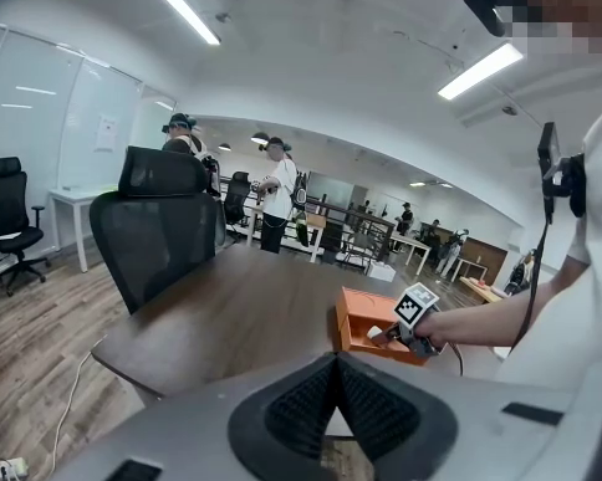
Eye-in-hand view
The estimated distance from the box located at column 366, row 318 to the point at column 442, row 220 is 5.7 metres.
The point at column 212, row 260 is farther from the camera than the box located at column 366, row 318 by 0.3 metres.
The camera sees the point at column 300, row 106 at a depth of 3.0 metres.
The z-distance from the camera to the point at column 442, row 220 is 4.6 metres.
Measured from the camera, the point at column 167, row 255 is 0.6 metres away.
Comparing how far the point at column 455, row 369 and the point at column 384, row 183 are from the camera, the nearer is the point at column 455, row 369.
